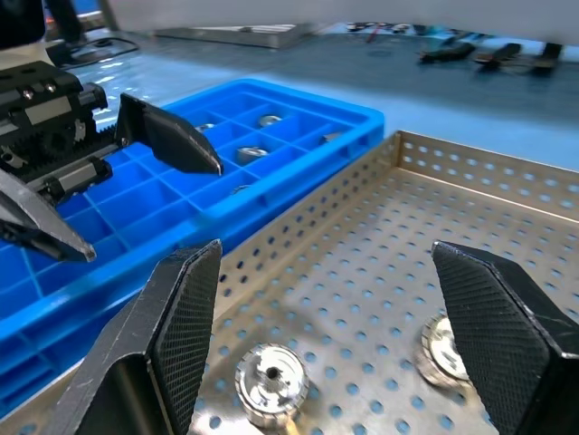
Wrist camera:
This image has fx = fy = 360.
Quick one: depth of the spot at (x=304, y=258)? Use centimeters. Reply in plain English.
The estimated depth of the spot at (x=304, y=258) from the camera is 26.8 centimeters.
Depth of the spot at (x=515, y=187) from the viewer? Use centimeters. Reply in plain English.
The estimated depth of the spot at (x=515, y=187) from the camera is 28.6 centimeters.
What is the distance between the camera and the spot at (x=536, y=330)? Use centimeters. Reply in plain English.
The z-distance from the camera to the spot at (x=536, y=330) is 6.2 centimeters.
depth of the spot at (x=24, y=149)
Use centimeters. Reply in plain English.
Relative to the camera, the spot at (x=24, y=149) sits at a depth of 15.4 centimeters.
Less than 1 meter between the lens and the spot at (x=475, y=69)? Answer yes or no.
Yes
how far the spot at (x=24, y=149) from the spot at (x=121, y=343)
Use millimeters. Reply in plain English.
Measured in 3D, the distance from the spot at (x=24, y=149) to the spot at (x=121, y=343) is 137 millimeters.
